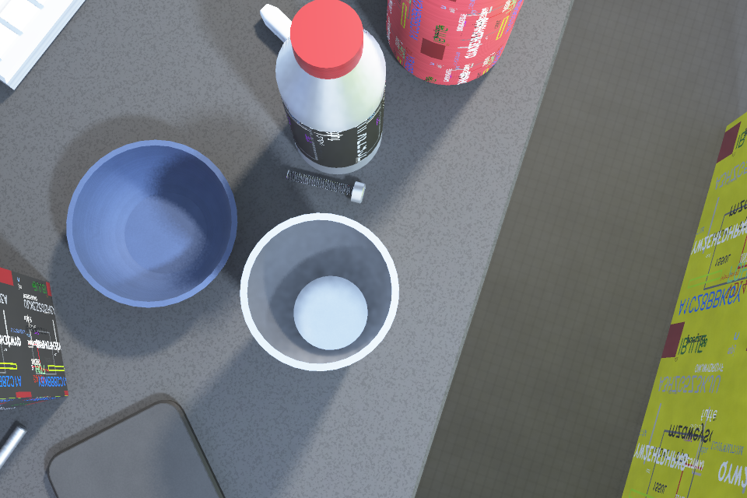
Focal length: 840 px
Check the photo: how much farther is the bowl located at (x=152, y=223) than the bottle located at (x=332, y=87)? Report lengths in centimeters.
=> 10.3 cm
How far from the camera would you say the cup located at (x=319, y=292) is? Report lengths in centimeters.
=> 46.0 cm
Estimate how far from the lens the surface at (x=345, y=208) is. Report lengths in centimeters.
=> 47.2 cm
